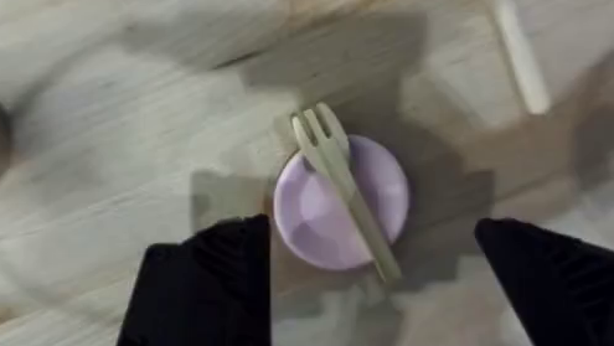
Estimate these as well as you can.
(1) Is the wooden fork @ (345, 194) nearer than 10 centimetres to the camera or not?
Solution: No
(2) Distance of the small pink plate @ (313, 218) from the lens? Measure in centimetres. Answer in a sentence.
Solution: The camera is separated from the small pink plate @ (313, 218) by 26.7 centimetres.
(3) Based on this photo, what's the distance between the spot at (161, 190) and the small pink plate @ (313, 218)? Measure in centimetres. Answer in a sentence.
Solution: The actual distance between the spot at (161, 190) and the small pink plate @ (313, 218) is close to 8.9 centimetres.
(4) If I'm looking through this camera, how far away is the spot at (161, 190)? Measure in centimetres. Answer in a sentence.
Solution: The range from the camera to the spot at (161, 190) is 25.3 centimetres.
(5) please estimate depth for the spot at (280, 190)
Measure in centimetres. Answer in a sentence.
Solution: The spot at (280, 190) has a depth from the camera of 25.4 centimetres.
